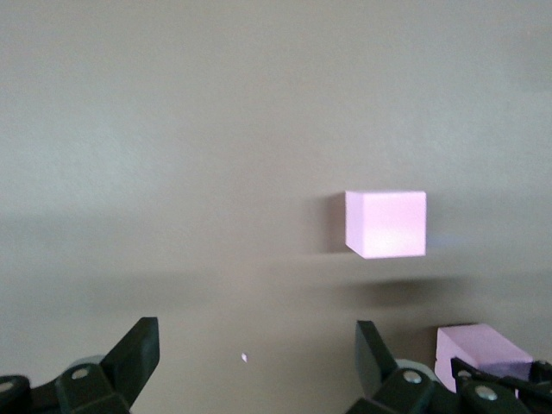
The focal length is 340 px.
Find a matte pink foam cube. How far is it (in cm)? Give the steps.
Location: (385, 222)
Opposite edges: (346, 225), (425, 225)
Apparent size = 425 - 346 = 79 px
Physical size ≈ 7.8 cm
Distance = focal length × physical size / apparent size = 340 × 7.8 / 79 = 33.6 cm
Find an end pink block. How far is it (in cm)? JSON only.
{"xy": [476, 344], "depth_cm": 32.9}
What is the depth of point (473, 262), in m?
0.380
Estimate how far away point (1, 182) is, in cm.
33.9
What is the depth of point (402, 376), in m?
0.106
